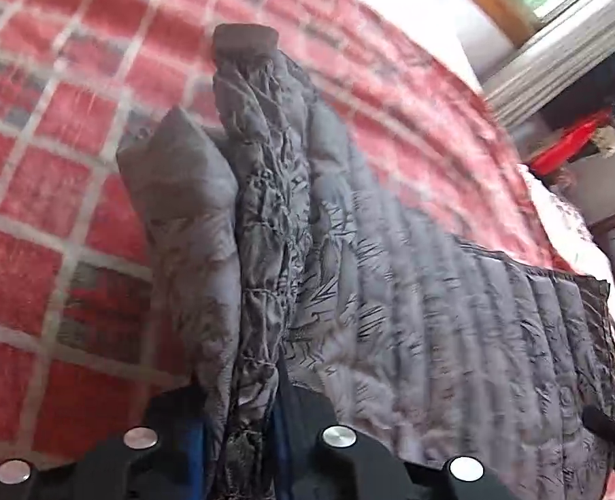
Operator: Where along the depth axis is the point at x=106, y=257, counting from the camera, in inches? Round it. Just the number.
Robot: 7
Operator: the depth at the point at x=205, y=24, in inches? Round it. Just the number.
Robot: 12
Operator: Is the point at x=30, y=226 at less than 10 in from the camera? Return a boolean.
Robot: true
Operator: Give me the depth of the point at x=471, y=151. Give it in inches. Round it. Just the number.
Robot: 21
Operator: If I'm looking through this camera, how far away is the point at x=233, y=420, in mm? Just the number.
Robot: 101
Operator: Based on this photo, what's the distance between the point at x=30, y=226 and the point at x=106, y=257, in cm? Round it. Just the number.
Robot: 4
